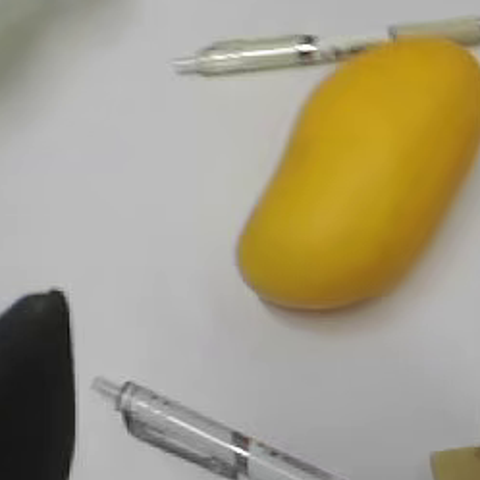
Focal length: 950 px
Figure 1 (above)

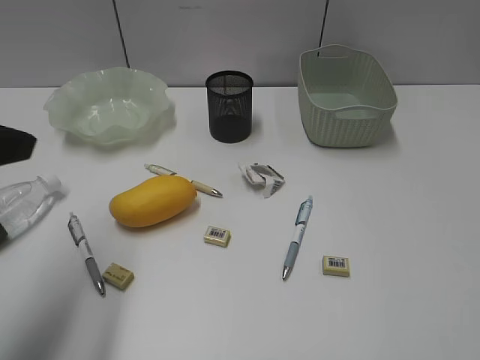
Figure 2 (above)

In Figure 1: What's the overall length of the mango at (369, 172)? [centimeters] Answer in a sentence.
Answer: Lengthwise, the mango at (369, 172) comes in at around 11.1 cm.
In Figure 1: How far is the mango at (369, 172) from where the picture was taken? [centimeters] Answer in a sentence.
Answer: The range from the camera to the mango at (369, 172) is 32.3 cm.
